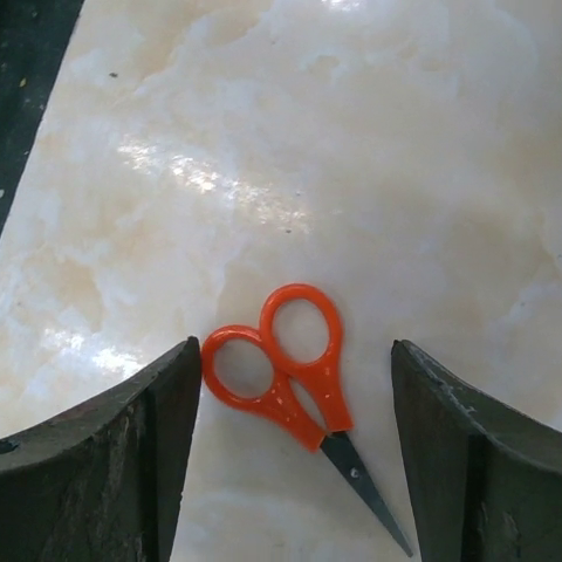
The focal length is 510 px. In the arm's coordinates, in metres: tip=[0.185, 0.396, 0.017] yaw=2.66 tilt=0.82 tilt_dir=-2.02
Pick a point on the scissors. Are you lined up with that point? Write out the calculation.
Scissors: at (275, 404)
Going straight down, the gripper lands at: (295, 351)
Offset right in the image ≈ -0.006 m
Offset up in the image ≈ -0.017 m
Image right, in the arm's axes = (cos(yaw), sin(yaw)) = (cos(2.66), sin(2.66)) = (-0.886, 0.463)
Image up, in the arm's axes = (-sin(yaw), cos(yaw)) = (-0.463, -0.886)
Move = offset right · image right + offset up · image up = -0.006 · (-0.886, 0.463) + (-0.017) · (-0.463, -0.886) = (0.013, 0.012) m
Goal = tip + move = (0.185, 0.396) + (0.013, 0.012) = (0.198, 0.408) m
Distance to move = √(0.013² + 0.012²) = 0.018 m
Lined up (within 0.02 m)? 0.018 < 0.02, so yes
